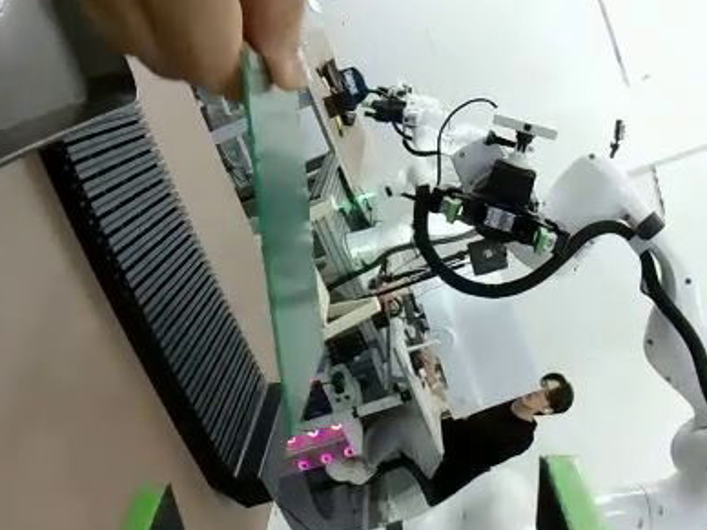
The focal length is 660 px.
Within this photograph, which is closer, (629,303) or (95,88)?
(95,88)

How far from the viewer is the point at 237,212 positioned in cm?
88.8

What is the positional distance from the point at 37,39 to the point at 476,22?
3888mm

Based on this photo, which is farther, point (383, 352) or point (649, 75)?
point (649, 75)

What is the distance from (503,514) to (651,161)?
13.191ft

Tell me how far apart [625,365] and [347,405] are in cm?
264.8

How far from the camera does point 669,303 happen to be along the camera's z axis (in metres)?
0.792

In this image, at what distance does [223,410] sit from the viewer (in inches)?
23.11

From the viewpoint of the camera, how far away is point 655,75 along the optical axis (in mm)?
4013

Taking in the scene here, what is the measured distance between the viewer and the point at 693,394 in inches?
30.70

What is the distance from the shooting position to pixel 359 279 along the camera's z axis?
8.312 feet

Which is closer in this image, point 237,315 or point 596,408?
point 237,315

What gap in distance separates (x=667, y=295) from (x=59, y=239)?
72.3 cm

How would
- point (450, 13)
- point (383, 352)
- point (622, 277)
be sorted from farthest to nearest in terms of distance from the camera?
point (622, 277) → point (450, 13) → point (383, 352)

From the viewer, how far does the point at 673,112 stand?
408.2cm

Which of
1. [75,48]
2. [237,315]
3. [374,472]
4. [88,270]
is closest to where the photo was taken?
[88,270]

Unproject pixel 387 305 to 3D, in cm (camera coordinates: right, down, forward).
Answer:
(13.2, 15.6, 257.5)

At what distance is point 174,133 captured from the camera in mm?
748

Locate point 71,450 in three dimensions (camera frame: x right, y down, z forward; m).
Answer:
(-0.183, 0.120, 0.392)

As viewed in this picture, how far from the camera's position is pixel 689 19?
12.654 ft

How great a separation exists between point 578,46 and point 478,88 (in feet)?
2.391

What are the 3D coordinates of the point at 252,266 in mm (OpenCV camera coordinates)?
(-133, 2, 866)

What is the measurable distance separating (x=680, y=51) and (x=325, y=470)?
3491 mm
